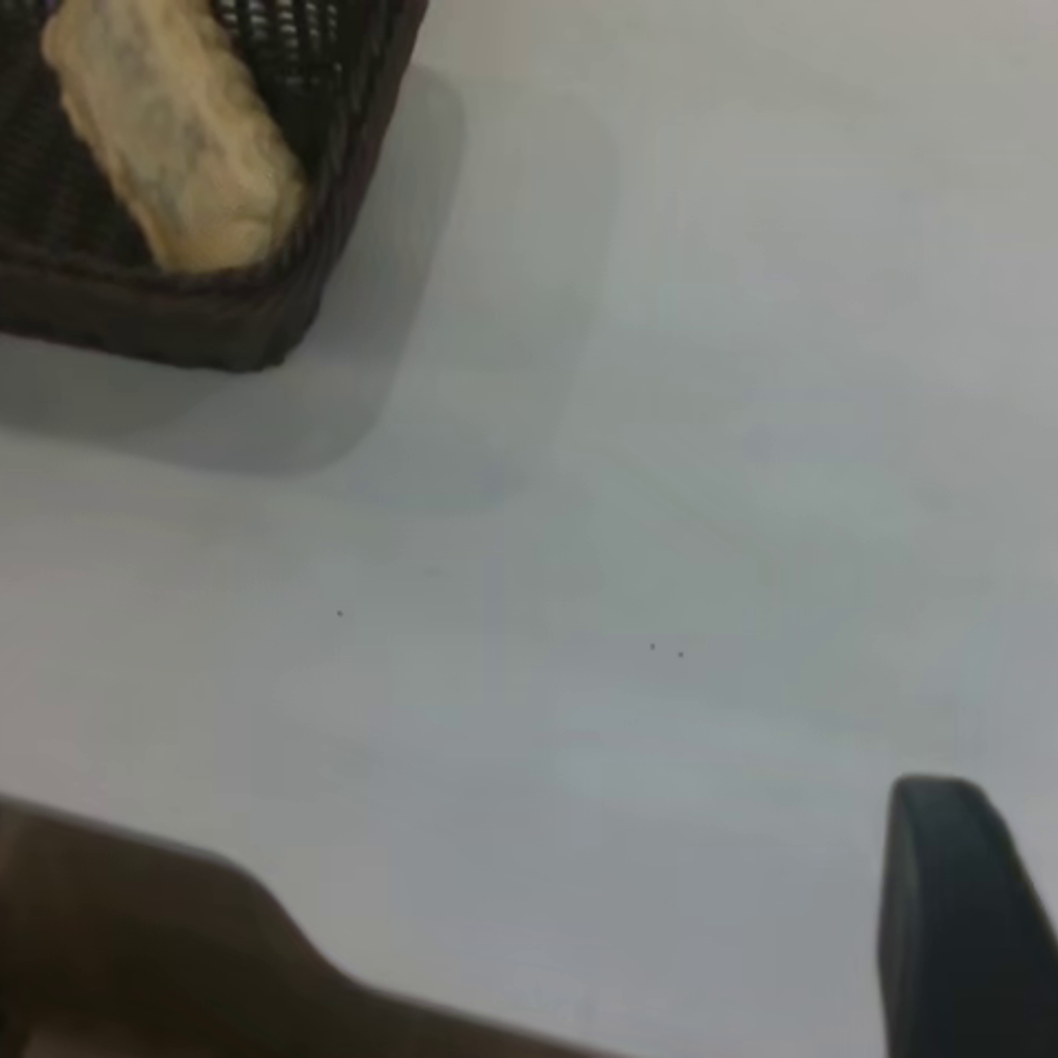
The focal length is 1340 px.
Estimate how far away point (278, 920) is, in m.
0.408
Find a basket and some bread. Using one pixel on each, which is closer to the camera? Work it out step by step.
Basket: at (117, 307), depth ≈ 39.9 cm
Bread: at (170, 131), depth ≈ 46.1 cm
Comparison: 39.9 < 46.1
Answer: basket
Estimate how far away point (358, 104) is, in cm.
42.2
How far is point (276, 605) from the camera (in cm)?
45.0
